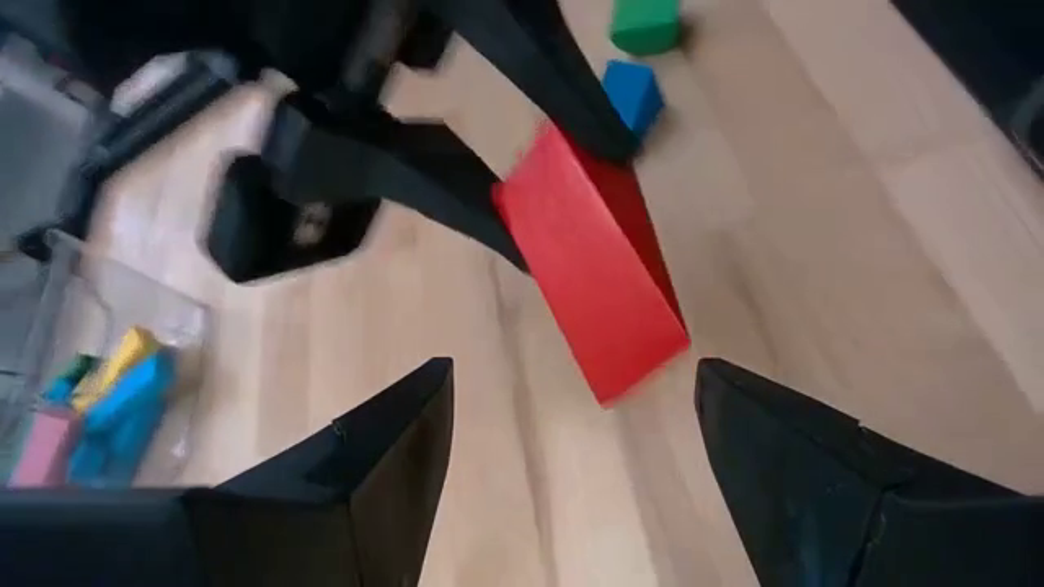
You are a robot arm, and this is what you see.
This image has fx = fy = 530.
If the picture loses rows of pixels from its bottom, does the blue block @ (628, 80) outlast the red block @ (571, 204)? yes
Which wording, closer to or farther from, turns 'the green block @ (640, 41) is ___ the lens than the red block @ (571, 204)' into an incorrect statement? closer to
